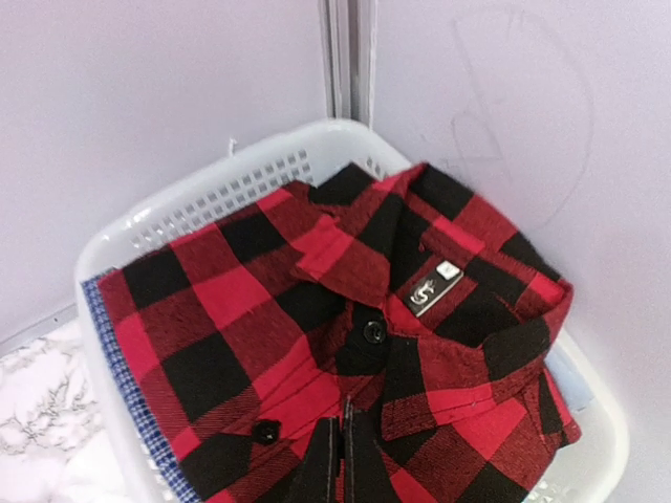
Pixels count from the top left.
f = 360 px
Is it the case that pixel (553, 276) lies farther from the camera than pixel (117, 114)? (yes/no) No
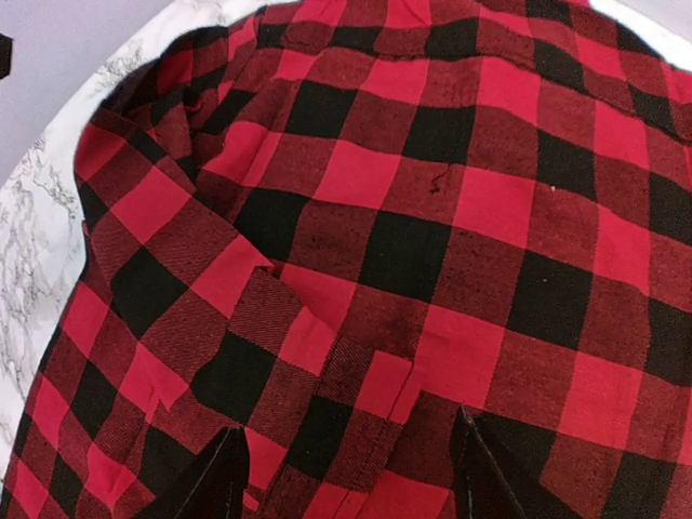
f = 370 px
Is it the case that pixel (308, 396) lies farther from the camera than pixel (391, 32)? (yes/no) No
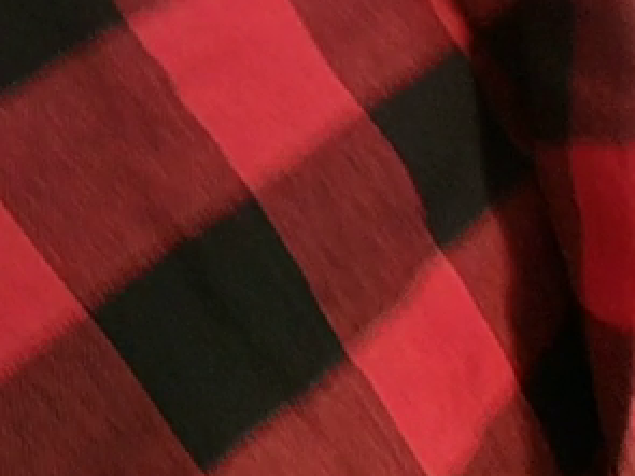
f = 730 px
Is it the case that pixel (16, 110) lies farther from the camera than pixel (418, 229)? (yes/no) No
